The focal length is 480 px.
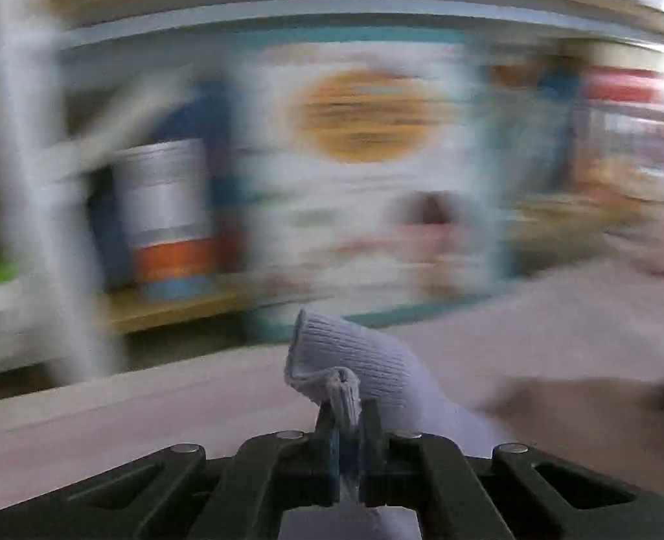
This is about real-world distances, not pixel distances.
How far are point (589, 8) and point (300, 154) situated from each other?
43.9 centimetres

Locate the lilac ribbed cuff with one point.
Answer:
(351, 360)

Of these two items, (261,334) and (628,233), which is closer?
(261,334)

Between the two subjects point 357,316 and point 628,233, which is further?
point 628,233

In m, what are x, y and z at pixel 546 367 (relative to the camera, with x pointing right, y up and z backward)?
(0.163, -0.073, -0.338)

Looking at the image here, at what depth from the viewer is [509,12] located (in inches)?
20.54

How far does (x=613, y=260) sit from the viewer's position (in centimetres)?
49.8

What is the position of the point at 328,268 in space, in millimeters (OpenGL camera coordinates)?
(-3, 1, -425)

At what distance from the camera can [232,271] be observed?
0.44 metres

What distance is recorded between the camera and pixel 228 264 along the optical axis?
1.466 feet

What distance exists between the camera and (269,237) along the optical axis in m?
0.42

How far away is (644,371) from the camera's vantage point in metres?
0.31

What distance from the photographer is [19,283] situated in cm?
41.0

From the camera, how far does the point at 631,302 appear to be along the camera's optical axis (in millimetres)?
406

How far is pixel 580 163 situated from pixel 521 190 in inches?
4.56

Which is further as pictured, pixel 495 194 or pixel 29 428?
pixel 495 194

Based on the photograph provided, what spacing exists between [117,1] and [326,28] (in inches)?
7.82

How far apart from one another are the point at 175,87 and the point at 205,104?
57 millimetres
